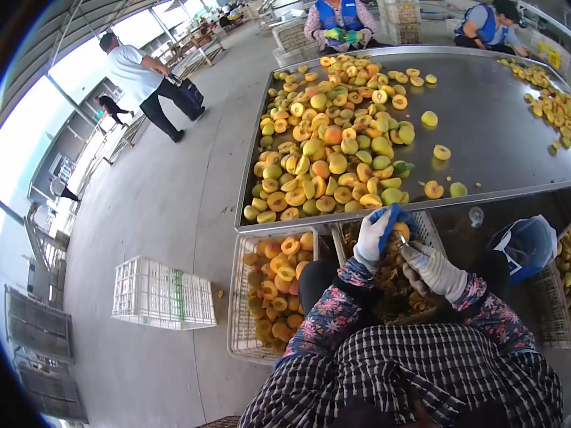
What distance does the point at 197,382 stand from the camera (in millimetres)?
954

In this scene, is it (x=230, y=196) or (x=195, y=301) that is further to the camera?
(x=230, y=196)

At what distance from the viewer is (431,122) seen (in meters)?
0.659

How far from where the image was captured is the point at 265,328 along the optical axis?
32.72 inches

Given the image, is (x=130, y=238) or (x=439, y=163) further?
(x=130, y=238)

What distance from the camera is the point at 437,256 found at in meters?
0.304

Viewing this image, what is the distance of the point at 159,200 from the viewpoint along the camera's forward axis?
1952mm

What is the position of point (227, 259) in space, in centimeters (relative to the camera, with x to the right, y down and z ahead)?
(-35.7, 27.8, 130.4)

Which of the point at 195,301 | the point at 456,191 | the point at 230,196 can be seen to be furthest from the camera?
the point at 230,196

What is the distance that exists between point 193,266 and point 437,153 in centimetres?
149.5

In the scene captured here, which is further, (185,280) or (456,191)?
(185,280)

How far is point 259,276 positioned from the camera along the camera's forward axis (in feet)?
3.143

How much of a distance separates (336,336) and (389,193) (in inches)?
15.85

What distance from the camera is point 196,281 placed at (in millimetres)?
1129

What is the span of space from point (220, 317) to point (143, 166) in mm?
2539

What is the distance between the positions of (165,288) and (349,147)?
988 mm

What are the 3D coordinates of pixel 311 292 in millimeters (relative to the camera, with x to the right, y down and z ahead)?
(62, 194, 518)

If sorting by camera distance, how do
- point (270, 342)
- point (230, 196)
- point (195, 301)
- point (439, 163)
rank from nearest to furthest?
point (439, 163) → point (270, 342) → point (195, 301) → point (230, 196)

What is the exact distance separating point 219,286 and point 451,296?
120.1 centimetres

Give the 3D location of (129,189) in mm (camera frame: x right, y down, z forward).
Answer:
(-2194, -351, 2499)

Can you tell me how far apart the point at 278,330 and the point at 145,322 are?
2.636ft

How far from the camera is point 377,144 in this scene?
0.640 m

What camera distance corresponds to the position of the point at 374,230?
36.8 cm
